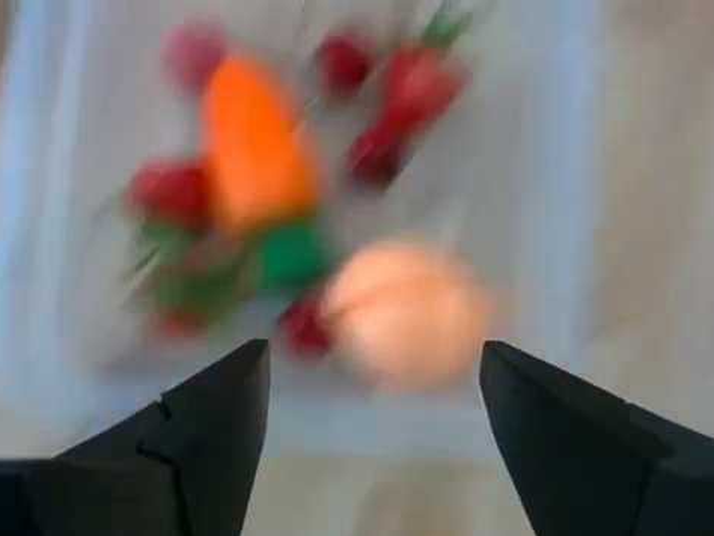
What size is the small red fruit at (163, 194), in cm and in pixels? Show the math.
Actual size ~ 2.8 cm
Opposite edges: (128, 194), (207, 194)
Apparent size = 207 - 128 = 79 px
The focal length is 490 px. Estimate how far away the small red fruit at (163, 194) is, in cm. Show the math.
Depth = focal length * actual size / apparent size = 490 * 2.8 / 79 = 17.4 cm
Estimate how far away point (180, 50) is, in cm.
18.7
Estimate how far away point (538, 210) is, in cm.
20.8
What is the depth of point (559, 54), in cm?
21.4
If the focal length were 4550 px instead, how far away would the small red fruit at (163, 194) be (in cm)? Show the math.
Depth = focal length * actual size / apparent size = 4550 * 2.8 / 79 = 161.3 cm
